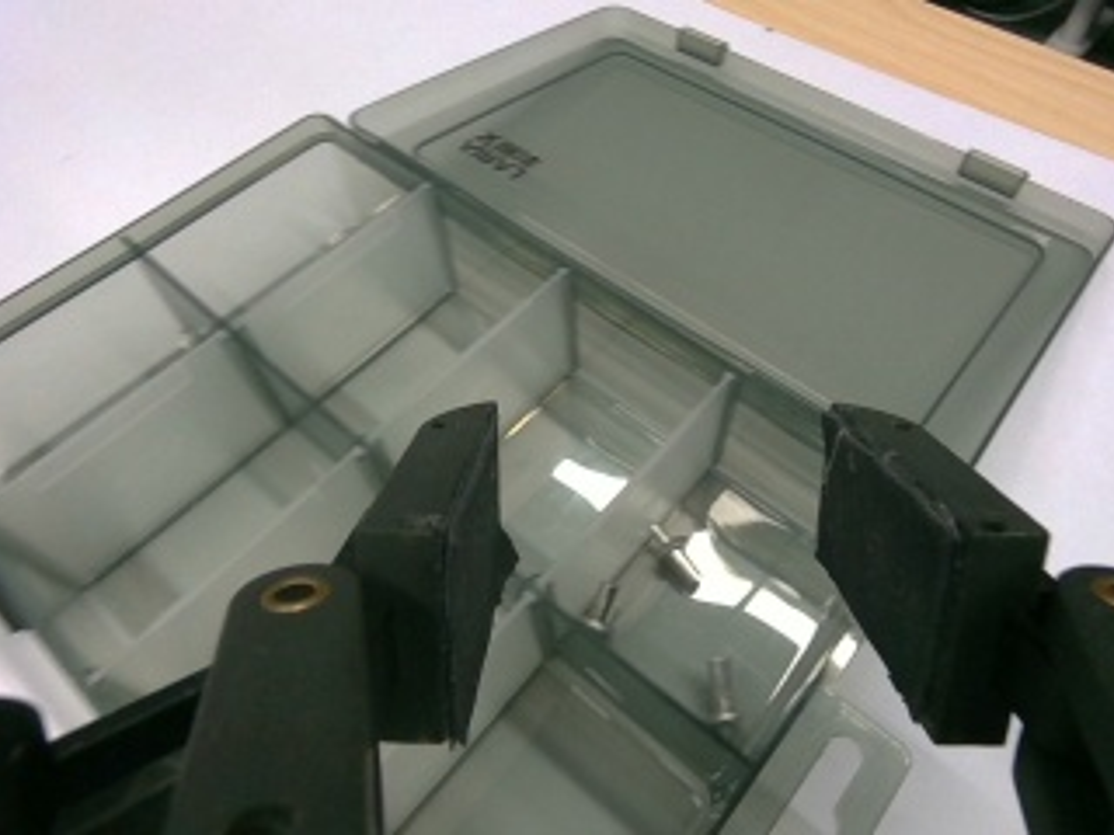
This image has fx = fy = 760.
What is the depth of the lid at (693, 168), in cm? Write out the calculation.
Real span ≈ 20.5 cm
Opposite edges: (485, 59), (1040, 350)
Span in the image = √((1040 - 485)² + (350 - 59)²) = 627 px
Distance = focal length · real span / span in the image = 760 · 20.5 / 627 = 24.8 cm
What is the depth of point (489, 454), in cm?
9.2
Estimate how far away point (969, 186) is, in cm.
24.7
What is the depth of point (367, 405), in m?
0.212
